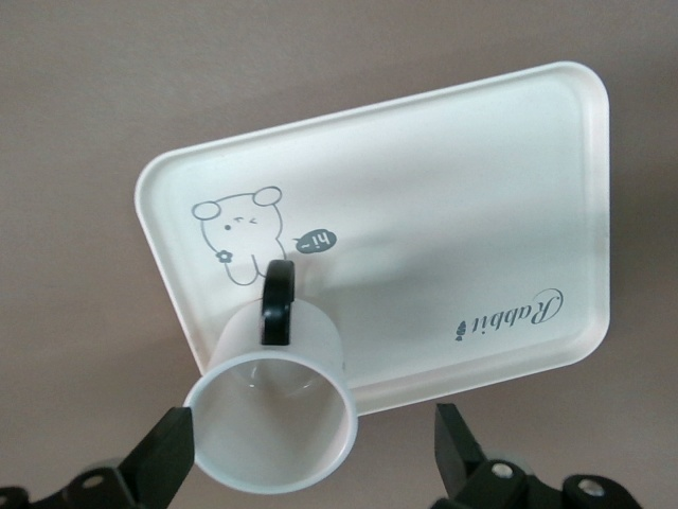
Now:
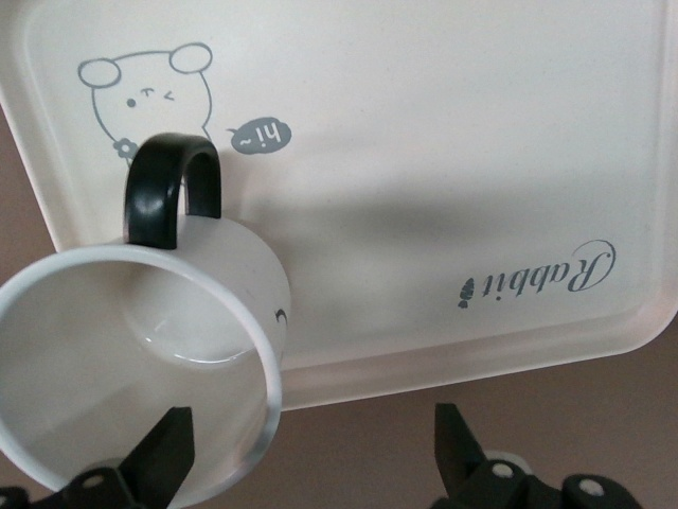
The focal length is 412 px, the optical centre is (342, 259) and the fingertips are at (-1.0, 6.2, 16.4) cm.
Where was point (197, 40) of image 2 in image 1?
[271, 185]
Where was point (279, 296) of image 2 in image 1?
[340, 353]
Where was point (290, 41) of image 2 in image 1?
[333, 180]
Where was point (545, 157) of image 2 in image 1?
[508, 238]
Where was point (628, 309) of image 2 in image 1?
[574, 332]
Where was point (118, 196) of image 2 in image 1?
[220, 288]
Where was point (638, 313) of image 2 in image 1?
[581, 335]
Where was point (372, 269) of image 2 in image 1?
[394, 321]
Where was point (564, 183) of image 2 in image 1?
[523, 254]
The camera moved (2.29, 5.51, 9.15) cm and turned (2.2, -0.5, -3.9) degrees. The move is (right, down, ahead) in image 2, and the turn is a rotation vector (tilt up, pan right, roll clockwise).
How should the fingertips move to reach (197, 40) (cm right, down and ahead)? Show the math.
Match in image 1: (271, 185)
Lens distortion: small
Without the rotation = (271, 185) rotated by (-2.2, 0.5, 3.9) degrees = (280, 197)
Disparity in y = 197 - 40 = 157 px
Pixels from centre = 197 - 259 = -62 px
Depth = (focal length * move down - pixels from centre * move ahead) / disparity = (412 * 5.51 - (-62) * 9.15) / 157 = (2270.12 - (-567.3)) / 157 = 2837.42 / 157 = 18.1 cm
Right of the camera = (x - centre x) * depth / focal length = (197 - 342) * 18.1 / 412 = -6.4 cm
Down from the camera = (y - centre y) * depth / focal length = (40 - 259) * 18.1 / 412 = -9.6 cm
Offset = (right, down, depth) - fingertips = (-6.4, -9.6, 18.1) - (-1.0, 6.2, 16.4) = (-5.4, -15.8, 1.7) cm
Between the fingers? no
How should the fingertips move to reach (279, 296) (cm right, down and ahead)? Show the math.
Match in image 1: (340, 353)
Lens distortion: small
Without the rotation = (340, 353) rotated by (-2.2, 0.5, 3.9) degrees = (337, 370)
Disparity in y = 370 - 296 = 74 px
Pixels from centre = 370 - 259 = 111 px
Depth = (focal length * move down - pixels from centre * move ahead) / disparity = (412 * 5.51 - 111 * 9.15) / 74 = (2270.12 - 1015.65) / 74 = 1254.47 / 74 = 17.0 cm
Right of the camera = (x - centre x) * depth / focal length = (279 - 342) * 17.0 / 412 = -2.6 cm
Down from the camera = (y - centre y) * depth / focal length = (296 - 259) * 17.0 / 412 = 1.5 cm
Offset = (right, down, depth) - fingertips = (-2.6, 1.5, 17.0) - (-1.0, 6.2, 16.4) = (-1.6, -4.7, 0.6) cm
Between the fingers? no
